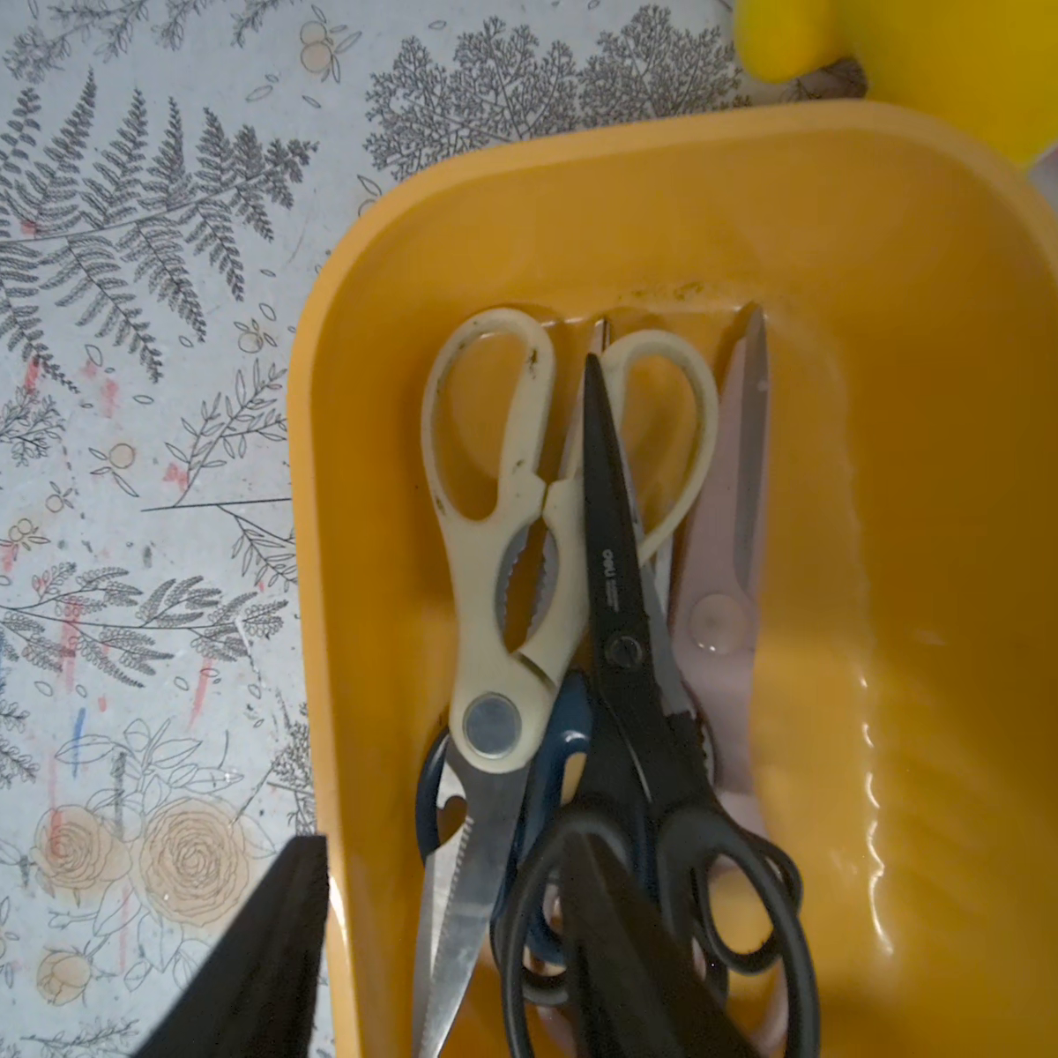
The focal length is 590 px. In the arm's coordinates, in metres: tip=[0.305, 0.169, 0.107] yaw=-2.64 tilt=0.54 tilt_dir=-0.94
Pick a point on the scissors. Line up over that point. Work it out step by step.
Scissors: pixel (507, 681)
Where the gripper would land: (464, 752)
Offset right in the picture: about 0.010 m
Offset up in the picture: about 0.017 m
Picture right, in the arm's axes = (cos(yaw), sin(yaw)) = (cos(-2.64), sin(-2.64)) = (-0.877, -0.481)
Picture up, in the arm's axes = (-sin(yaw), cos(yaw)) = (0.481, -0.877)
Move = offset right * picture right + offset up * picture up = 0.010 * (-0.877, -0.481) + 0.017 * (0.481, -0.877) = (-0.001, -0.020) m
New position = tip + move = (0.305, 0.169) + (-0.001, -0.020) = (0.304, 0.149) m
Length of the move = sqrt((-0.001)^2 + (-0.020)^2) = 0.02002 m
Lined up to begin with (within 0.02 m)? 0.02002 >= 0.02, so no
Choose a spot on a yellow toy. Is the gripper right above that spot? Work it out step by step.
Yellow toy: pixel (1030, 71)
Where the gripper would land: (464, 752)
Offset right in the picture: about 0.120 m
Offset up in the picture: about 0.143 m
Picture right, in the arm's axes = (cos(yaw), sin(yaw)) = (cos(-2.64), sin(-2.64)) = (-0.877, -0.481)
Picture up, in the arm's axes = (-sin(yaw), cos(yaw)) = (0.481, -0.877)
Move = offset right * picture right + offset up * picture up = 0.120 * (-0.877, -0.481) + 0.143 * (0.481, -0.877) = (-0.036, -0.183) m
New position = tip + move = (0.305, 0.169) + (-0.036, -0.183) = (0.269, -0.014) m
Length of the move = sqrt((-0.036)^2 + (-0.183)^2) = 0.187 m
Lined up (within 0.02 m)? 0.187 >= 0.02, so no
